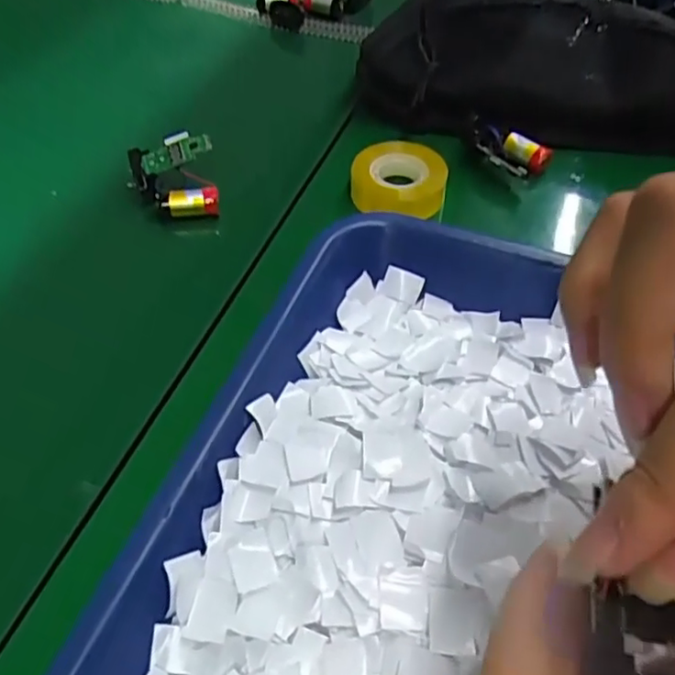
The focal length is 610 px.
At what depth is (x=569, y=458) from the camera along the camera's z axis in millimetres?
230

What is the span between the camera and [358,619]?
20.7 centimetres

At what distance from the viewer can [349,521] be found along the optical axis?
0.727 ft

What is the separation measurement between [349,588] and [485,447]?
7.4 centimetres

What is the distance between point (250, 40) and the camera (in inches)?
20.92

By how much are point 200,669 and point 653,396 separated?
16.8cm

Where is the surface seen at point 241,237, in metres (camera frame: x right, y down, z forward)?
(-0.094, -0.098, 0.601)

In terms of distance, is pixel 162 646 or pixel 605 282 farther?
pixel 162 646

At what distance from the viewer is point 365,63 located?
1.359 feet

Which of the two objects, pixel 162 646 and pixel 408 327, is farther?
pixel 408 327

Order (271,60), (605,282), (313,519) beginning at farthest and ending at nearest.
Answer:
(271,60), (313,519), (605,282)

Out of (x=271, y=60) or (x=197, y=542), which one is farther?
(x=271, y=60)

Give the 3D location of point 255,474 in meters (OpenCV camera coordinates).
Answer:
(-0.032, 0.053, 0.235)

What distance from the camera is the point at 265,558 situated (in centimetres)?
21.8

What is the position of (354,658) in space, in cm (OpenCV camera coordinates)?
(0.6, 10.7, 20.4)

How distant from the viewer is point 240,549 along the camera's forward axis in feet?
0.714

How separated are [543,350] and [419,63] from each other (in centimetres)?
23.0

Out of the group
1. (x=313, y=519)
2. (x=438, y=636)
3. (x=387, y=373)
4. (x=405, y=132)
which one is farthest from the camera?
(x=405, y=132)

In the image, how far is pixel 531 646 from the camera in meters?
0.130

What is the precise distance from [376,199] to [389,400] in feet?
0.491

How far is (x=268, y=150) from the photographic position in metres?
0.568

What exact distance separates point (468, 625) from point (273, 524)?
7.6 centimetres

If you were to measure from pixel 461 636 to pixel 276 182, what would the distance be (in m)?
0.460
